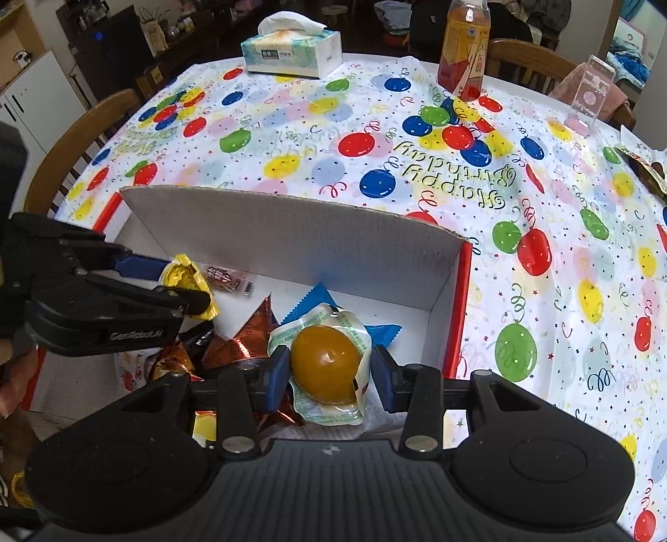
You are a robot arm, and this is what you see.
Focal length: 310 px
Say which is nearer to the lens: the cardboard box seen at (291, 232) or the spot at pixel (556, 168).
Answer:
The cardboard box seen at (291, 232).
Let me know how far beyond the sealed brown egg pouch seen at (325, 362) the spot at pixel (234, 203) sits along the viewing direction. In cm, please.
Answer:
8.1 cm.
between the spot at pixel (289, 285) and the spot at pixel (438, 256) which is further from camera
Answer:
The spot at pixel (289, 285).
